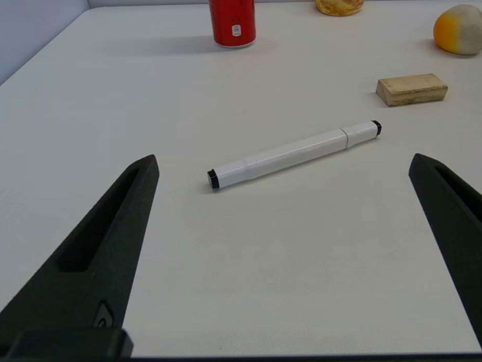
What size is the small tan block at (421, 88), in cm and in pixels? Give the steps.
True span ≈ 6.7 cm
Edge pixels: (377, 93), (447, 86)
Apparent span = √((447 - 377)² + (93 - 86)²) = 70 px
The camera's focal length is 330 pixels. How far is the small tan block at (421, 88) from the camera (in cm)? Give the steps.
Distance = focal length × true span / apparent span = 330 × 6.7 / 70 = 31.6 cm
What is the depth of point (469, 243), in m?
0.087
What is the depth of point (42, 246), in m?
0.220
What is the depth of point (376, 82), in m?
0.369
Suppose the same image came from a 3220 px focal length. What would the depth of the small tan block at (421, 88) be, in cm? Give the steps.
Distance = focal length × true span / apparent span = 3220 × 6.7 / 70 = 308.2 cm
